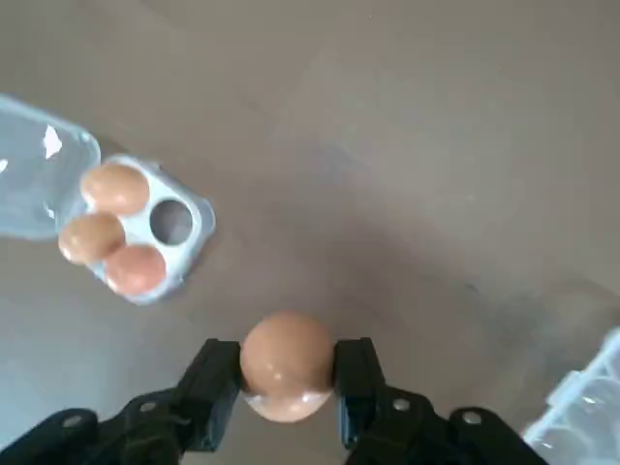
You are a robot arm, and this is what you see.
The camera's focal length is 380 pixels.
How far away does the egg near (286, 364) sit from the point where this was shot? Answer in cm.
The camera is 12 cm from the egg near (286, 364).

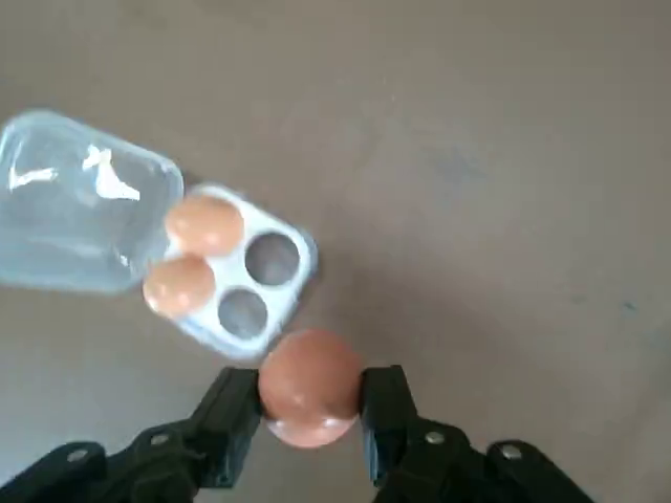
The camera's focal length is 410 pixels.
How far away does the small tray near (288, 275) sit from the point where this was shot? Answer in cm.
The camera is 31 cm from the small tray near (288, 275).

